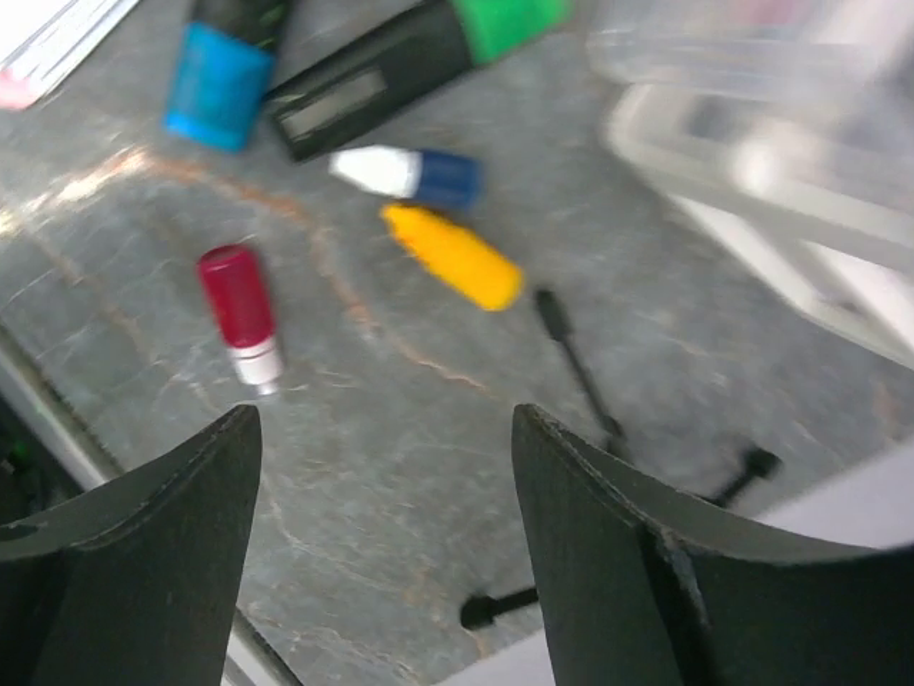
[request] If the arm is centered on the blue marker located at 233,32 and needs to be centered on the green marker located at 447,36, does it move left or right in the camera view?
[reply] Right.
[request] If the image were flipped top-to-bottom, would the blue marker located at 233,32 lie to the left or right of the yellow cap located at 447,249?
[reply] Left.
